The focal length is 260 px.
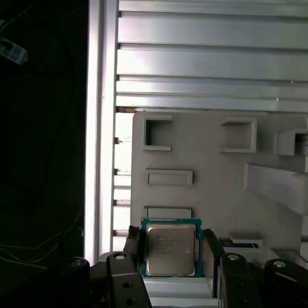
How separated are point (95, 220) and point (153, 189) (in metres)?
0.086

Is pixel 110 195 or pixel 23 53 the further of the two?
pixel 23 53

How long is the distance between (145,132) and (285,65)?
20.0cm

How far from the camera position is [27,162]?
3.840 ft

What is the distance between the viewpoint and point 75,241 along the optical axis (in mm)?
1181

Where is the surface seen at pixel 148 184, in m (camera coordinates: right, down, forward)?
(-0.007, 0.038, 0.317)

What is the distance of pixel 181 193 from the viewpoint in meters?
0.317

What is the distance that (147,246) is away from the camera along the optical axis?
14.7 cm

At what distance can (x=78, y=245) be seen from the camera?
3.874 feet

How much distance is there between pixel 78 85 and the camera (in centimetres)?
115.6

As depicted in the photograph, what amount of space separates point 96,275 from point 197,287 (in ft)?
0.859

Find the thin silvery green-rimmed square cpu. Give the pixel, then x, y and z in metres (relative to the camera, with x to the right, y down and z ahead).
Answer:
(172, 249), at (0.011, 0.055, 0.146)

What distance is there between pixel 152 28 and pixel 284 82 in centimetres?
17.9

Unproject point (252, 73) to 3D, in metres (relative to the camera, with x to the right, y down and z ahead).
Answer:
(0.123, -0.101, 0.318)

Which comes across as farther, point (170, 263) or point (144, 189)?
point (144, 189)

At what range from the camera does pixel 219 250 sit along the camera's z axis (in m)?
0.125

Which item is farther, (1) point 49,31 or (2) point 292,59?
(1) point 49,31

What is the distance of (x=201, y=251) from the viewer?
14.6 centimetres
